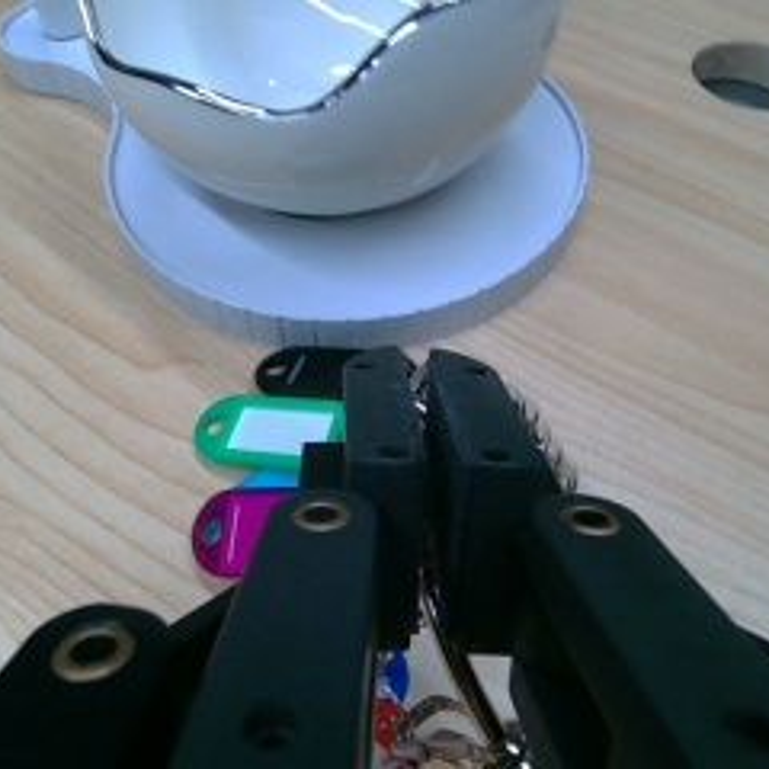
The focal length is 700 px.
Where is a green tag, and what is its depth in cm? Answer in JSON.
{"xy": [251, 430], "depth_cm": 18.1}
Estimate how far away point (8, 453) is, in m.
0.195
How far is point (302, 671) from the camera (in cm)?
5.2
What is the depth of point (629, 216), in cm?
24.1
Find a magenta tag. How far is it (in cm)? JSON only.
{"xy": [238, 504], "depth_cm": 16.8}
